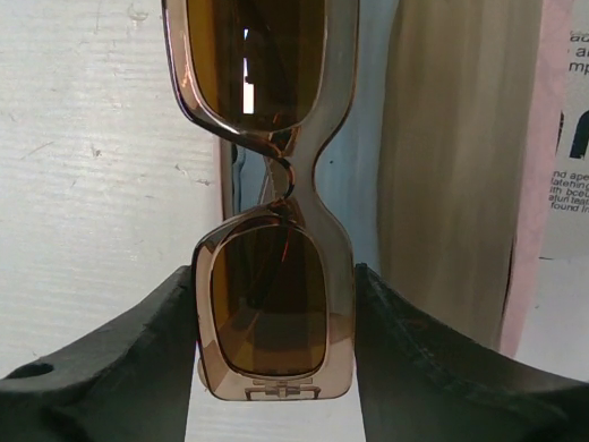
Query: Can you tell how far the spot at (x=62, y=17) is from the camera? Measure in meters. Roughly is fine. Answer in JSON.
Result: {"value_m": 0.18}
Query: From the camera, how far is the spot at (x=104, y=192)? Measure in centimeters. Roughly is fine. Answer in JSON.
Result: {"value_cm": 20}
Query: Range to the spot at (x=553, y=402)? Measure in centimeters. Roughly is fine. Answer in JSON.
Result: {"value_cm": 4}
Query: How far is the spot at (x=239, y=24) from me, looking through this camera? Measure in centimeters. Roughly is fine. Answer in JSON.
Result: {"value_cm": 12}
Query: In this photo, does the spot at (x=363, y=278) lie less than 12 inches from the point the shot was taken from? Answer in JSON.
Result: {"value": true}
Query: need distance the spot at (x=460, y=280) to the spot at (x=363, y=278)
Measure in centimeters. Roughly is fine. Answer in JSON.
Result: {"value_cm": 6}
